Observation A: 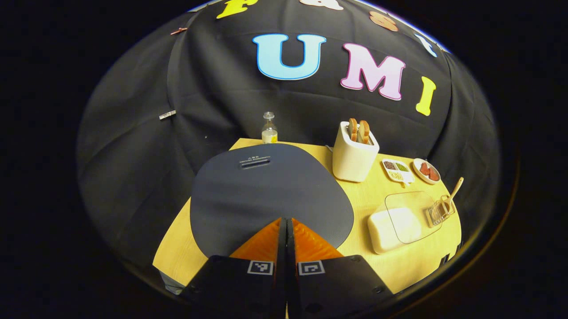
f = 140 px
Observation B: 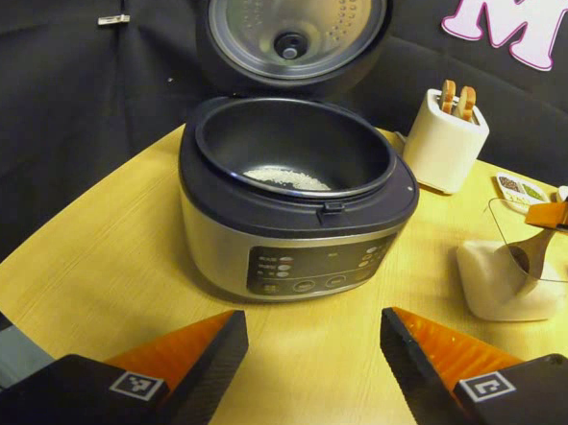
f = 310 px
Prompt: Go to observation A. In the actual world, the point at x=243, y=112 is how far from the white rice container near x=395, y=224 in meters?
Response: 0.773

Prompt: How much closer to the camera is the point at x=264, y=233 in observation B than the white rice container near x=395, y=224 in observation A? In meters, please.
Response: 0.038

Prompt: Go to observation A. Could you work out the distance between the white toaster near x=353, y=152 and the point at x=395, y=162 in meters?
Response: 0.374

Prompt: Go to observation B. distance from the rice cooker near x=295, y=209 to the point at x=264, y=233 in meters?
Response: 0.032

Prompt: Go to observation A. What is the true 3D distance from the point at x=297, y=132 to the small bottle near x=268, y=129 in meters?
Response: 0.195

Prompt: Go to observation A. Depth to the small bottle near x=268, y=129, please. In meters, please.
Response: 0.526

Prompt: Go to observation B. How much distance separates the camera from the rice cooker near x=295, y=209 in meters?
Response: 0.230

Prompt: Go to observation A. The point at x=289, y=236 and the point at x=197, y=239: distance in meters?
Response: 0.102

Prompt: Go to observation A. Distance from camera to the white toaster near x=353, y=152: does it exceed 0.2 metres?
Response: yes

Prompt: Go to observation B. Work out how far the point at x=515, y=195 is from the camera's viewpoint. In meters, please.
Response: 0.553

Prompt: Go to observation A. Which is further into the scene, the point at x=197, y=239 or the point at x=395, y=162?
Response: point at x=395, y=162

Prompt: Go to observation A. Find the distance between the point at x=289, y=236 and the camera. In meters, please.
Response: 0.107

